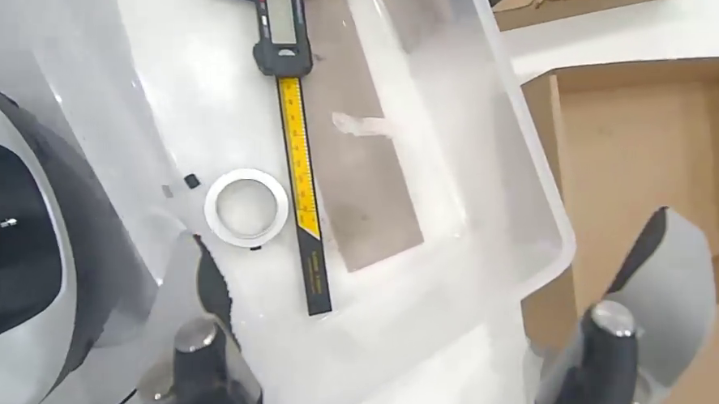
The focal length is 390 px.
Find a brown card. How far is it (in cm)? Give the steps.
Location: (359, 178)
Edges: (307, 121), (378, 98)
Apparent size = √((378 − 307)² + (121 − 98)²) = 75 px
Real size ≈ 5.4 cm
Distance from the camera = focal length × real size ÷ apparent size = 390 × 5.4 ÷ 75 = 28.1 cm
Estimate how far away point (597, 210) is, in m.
0.360
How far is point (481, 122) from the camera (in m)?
0.245
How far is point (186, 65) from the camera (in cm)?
23.4
